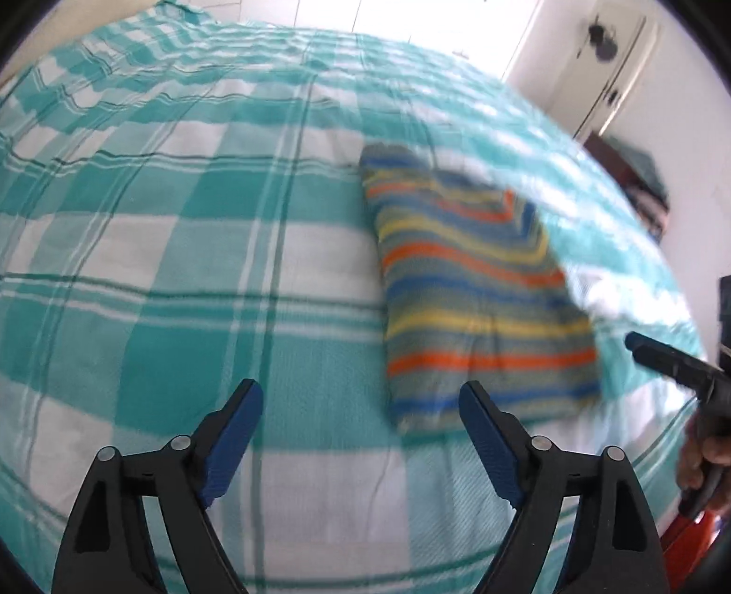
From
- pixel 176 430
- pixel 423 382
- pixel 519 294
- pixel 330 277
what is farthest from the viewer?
pixel 519 294

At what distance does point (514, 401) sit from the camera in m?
0.172

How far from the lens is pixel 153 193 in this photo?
20.2cm

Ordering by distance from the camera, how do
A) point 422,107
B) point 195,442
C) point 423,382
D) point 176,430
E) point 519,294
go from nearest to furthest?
point 195,442 → point 176,430 → point 423,382 → point 519,294 → point 422,107

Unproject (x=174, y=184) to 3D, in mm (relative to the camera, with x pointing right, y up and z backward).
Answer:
(-178, 107, -213)

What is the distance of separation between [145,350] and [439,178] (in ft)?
1.070

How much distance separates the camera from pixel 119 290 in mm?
149

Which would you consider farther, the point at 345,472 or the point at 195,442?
the point at 345,472

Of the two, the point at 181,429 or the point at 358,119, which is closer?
the point at 181,429

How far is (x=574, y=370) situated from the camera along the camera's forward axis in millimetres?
195

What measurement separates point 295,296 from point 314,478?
112mm

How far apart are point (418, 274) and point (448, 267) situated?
0.090 feet

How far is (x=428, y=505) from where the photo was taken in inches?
4.98

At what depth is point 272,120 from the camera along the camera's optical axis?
12.06 inches

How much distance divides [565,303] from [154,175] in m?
0.419

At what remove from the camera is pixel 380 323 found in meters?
0.187

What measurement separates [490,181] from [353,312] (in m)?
0.282

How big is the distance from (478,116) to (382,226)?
470 mm

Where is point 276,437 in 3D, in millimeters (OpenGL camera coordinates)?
(-46, -73, -132)

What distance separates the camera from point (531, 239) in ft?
0.899

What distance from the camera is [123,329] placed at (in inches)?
5.39

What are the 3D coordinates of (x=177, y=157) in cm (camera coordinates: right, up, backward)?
(-20.0, 15.2, -23.6)

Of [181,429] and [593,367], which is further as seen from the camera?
[593,367]
